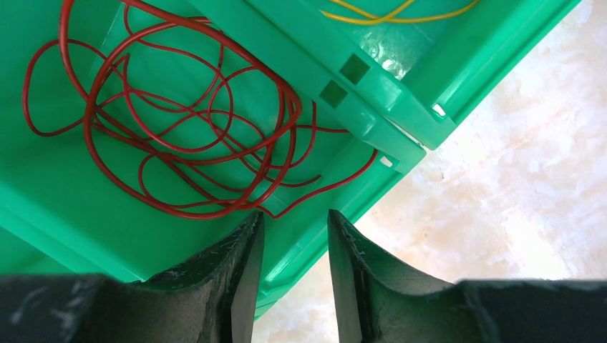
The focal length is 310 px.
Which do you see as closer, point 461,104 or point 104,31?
point 461,104

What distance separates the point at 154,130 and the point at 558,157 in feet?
0.778

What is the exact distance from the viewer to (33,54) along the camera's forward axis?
0.466 ft

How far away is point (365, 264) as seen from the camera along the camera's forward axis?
0.083 m

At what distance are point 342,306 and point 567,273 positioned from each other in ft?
0.624

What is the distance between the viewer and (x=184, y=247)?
0.160 m

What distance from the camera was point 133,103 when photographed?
18.4 centimetres

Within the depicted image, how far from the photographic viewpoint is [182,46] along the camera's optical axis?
16.9 centimetres

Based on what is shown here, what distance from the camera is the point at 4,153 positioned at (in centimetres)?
13.1

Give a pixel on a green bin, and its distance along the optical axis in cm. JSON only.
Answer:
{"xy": [57, 200], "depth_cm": 13.1}

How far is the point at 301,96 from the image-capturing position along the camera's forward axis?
17.0 cm

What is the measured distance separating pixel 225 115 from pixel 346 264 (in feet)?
0.410

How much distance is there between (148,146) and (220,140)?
0.145 feet

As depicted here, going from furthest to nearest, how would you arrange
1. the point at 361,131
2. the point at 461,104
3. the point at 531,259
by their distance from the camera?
the point at 531,259 → the point at 461,104 → the point at 361,131

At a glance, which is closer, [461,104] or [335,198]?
[461,104]

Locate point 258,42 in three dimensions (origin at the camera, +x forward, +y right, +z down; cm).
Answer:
(10.7, -1.6, -4.5)

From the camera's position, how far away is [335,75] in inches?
4.19

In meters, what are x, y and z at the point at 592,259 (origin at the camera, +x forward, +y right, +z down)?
(0.193, 0.182, 0.054)
